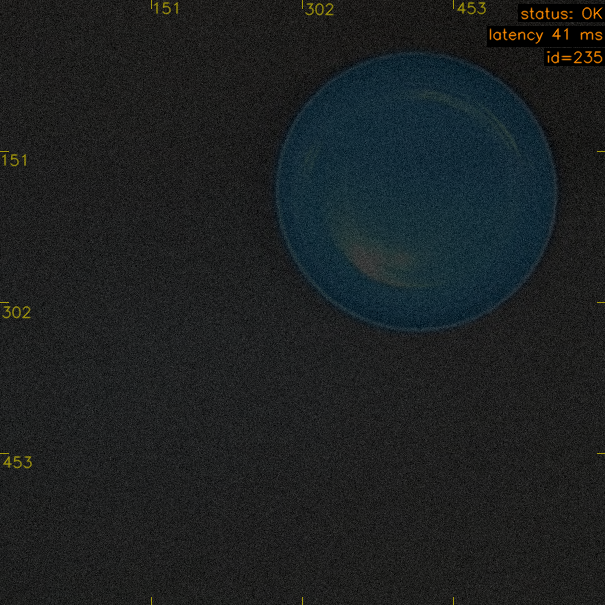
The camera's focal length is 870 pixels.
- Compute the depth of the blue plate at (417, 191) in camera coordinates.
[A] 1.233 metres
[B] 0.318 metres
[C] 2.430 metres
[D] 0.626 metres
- [D]
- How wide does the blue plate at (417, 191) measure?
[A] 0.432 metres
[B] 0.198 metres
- [B]
